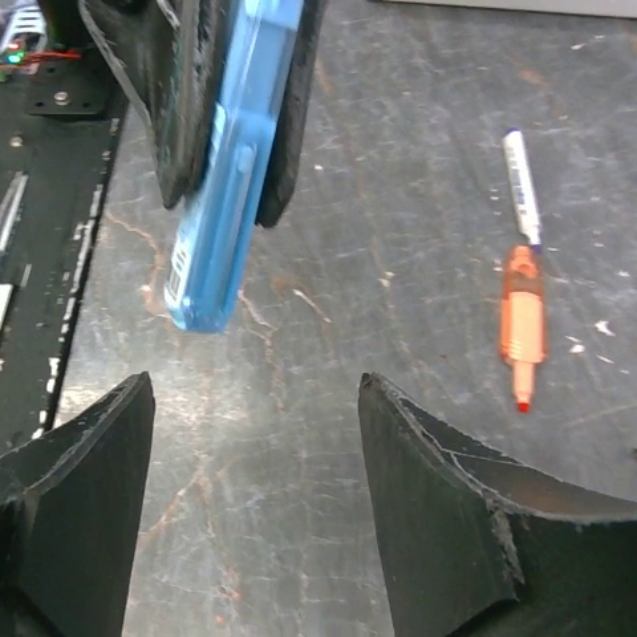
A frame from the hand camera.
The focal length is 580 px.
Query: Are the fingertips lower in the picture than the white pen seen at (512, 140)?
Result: yes
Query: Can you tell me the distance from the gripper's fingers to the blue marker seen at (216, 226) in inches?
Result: 1.9
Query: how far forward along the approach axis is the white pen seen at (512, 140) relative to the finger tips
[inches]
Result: 11.9
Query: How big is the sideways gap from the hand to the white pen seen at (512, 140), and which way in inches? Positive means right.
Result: +7.6
